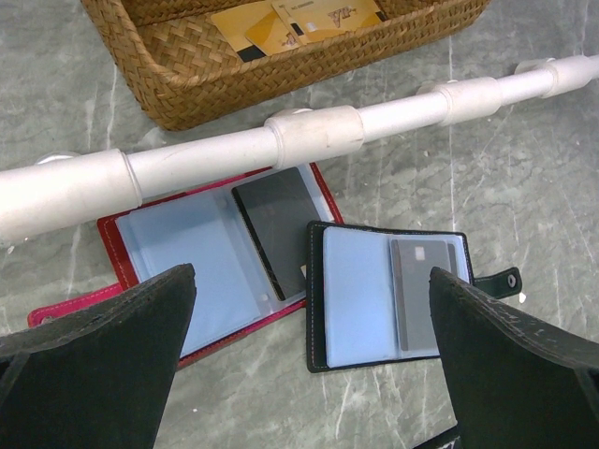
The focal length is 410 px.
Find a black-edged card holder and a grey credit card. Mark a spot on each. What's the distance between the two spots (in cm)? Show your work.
Black-edged card holder: at (357, 304), depth ~ 29.3 cm
Grey credit card: at (420, 292), depth ~ 31.8 cm
Gap in the image plane ~ 5.1 cm
Depth gap = 31.8 - 29.3 = 2.5 cm
Distance = sqrt(gap in the image plane**2 + depth gap**2) = sqrt(5.1**2 + 2.5**2) = 5.7 cm
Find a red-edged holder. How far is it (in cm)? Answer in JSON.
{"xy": [119, 248], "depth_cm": 24.9}
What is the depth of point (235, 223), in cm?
27.7
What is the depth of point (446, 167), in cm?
37.8
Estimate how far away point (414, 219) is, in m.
0.348
